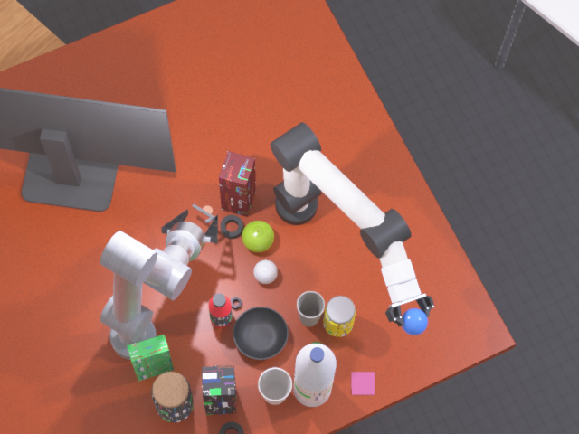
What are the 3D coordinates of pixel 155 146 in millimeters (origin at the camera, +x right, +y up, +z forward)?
(-305, 161, 3047)

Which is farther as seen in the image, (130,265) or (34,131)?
(34,131)

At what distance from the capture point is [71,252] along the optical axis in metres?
3.232

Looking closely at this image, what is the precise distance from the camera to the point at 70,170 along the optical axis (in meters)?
3.189

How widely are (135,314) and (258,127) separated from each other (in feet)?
2.178

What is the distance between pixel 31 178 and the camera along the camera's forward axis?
3288 millimetres

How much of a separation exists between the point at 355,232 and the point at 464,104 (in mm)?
1003

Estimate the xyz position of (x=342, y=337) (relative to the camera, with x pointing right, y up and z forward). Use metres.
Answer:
(0.125, -0.285, 3.170)

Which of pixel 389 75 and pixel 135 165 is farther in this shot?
pixel 389 75

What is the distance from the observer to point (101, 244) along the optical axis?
10.634ft

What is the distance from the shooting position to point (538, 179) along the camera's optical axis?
13.216ft

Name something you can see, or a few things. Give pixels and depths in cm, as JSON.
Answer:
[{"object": "cup", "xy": [310, 307], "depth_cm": 318.2}, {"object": "jar", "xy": [172, 397], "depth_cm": 295.9}]

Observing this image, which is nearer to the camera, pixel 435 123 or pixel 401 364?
pixel 401 364

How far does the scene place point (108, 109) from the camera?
289.7cm

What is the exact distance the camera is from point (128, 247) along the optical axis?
272.8 centimetres

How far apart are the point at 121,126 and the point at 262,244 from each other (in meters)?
0.462

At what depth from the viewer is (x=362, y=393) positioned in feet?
10.237

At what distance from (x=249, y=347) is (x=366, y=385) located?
288 mm
